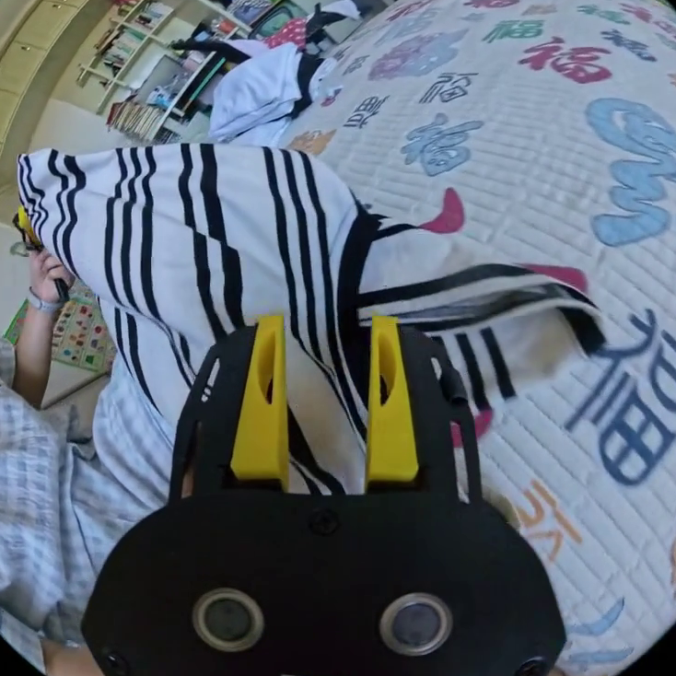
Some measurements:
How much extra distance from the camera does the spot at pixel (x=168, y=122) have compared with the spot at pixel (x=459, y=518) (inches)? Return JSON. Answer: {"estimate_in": 53.8}
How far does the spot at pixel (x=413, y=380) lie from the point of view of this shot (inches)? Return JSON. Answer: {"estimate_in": 3.3}
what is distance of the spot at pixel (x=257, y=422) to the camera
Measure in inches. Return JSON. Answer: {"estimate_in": 2.8}
